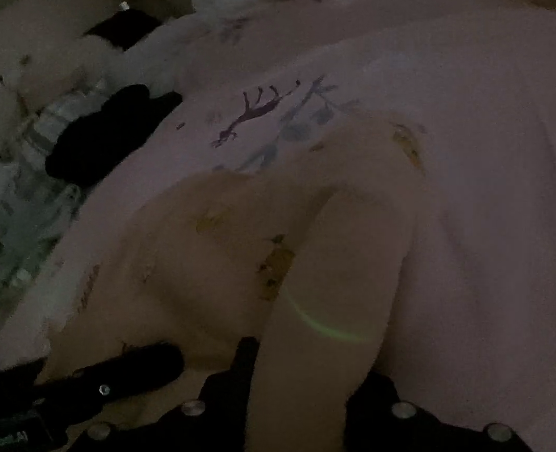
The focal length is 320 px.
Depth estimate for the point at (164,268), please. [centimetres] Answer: 14.2 cm
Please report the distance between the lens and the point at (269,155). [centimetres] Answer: 24.9 cm
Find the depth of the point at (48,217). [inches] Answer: 20.6 in
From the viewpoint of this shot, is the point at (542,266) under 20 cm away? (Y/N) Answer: Y
